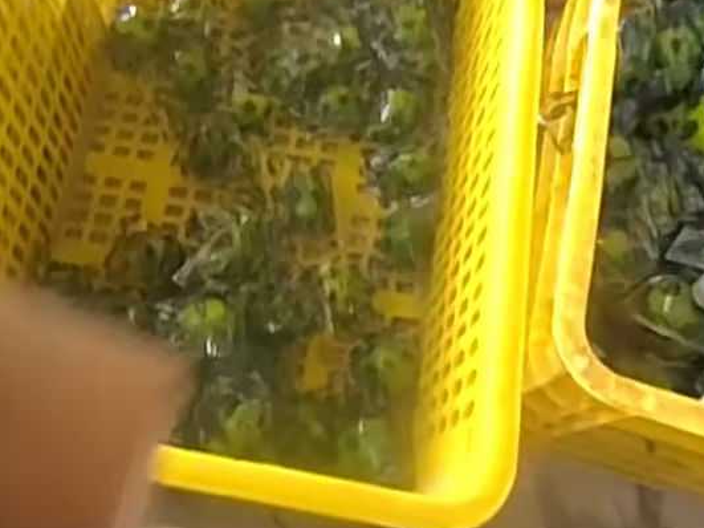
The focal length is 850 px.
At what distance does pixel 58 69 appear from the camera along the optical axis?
0.753 m

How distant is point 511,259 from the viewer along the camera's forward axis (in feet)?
1.737

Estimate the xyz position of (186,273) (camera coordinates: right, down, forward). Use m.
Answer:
(-0.137, 0.007, 0.692)

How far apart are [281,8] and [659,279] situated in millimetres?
475

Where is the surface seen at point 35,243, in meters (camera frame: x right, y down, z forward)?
(-0.295, -0.020, 0.768)

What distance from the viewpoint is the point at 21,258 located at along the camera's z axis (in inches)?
29.31

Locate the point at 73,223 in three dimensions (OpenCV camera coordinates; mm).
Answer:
(-279, -41, 826)

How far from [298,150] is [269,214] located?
0.335ft

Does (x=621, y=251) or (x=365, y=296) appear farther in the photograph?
(x=365, y=296)

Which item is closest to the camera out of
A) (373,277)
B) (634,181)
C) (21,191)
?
(634,181)

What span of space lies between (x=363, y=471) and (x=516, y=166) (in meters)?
0.303

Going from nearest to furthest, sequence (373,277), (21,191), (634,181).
(634,181) < (21,191) < (373,277)

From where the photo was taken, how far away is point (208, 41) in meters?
0.853

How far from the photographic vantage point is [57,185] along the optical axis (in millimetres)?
805

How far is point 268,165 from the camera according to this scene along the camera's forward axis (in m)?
0.791

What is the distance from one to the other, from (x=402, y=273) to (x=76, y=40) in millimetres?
391

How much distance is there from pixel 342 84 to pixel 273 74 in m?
0.074

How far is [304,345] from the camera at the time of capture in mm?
806

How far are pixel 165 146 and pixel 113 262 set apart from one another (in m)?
0.135

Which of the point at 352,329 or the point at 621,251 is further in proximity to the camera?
the point at 352,329

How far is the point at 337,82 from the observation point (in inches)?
33.31

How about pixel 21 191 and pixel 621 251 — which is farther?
pixel 21 191

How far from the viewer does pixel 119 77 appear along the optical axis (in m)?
0.880
